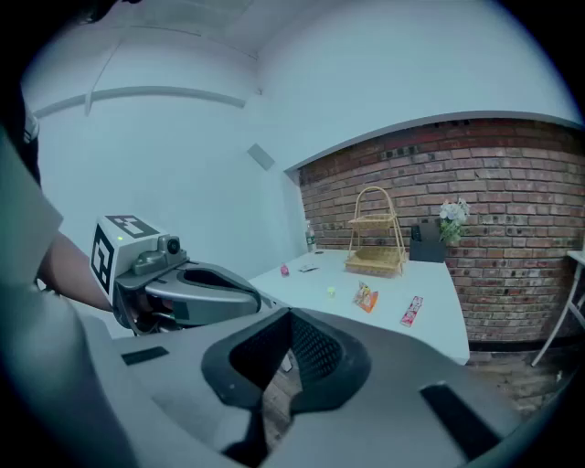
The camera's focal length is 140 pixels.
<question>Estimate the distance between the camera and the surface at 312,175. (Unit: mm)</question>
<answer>1058 millimeters</answer>
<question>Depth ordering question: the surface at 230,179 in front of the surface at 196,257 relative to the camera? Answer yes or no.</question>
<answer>no</answer>
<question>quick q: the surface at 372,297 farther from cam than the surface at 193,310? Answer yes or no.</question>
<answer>yes</answer>
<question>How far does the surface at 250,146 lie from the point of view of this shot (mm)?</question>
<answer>955 millimeters</answer>
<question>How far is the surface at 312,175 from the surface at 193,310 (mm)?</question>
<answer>1151 millimeters</answer>
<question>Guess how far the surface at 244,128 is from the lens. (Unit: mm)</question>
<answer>934 millimeters</answer>
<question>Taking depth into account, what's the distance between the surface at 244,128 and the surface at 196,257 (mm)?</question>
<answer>1070 millimeters</answer>
